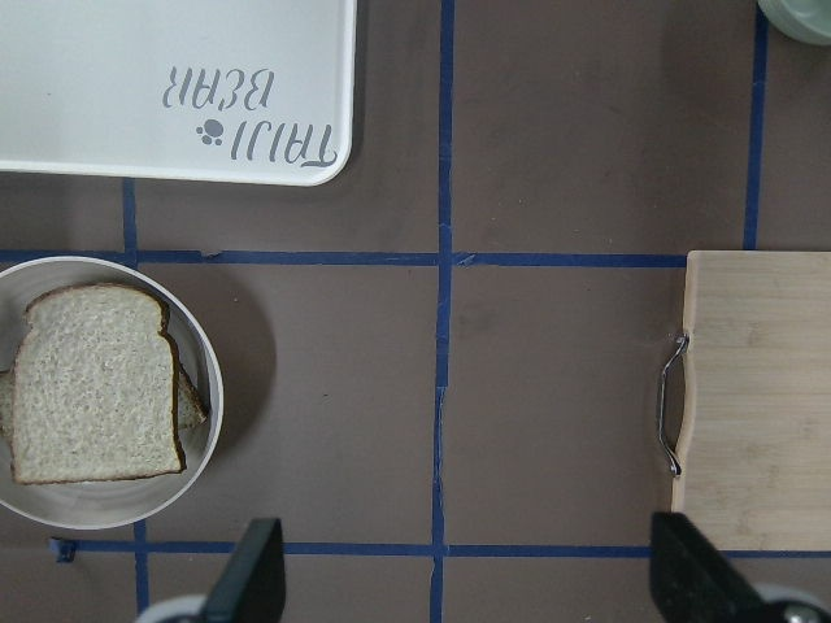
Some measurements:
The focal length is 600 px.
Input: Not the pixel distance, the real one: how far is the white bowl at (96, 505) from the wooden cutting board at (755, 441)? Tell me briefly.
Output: Estimated: 0.516 metres.
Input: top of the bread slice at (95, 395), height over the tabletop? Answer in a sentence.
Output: Its top is 0.053 metres up.
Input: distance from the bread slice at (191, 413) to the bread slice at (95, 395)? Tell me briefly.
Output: About 0.067 metres.
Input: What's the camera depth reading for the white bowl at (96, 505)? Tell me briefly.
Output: About 0.466 metres.
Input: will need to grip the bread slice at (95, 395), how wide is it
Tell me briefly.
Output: Roughly 0.114 metres.
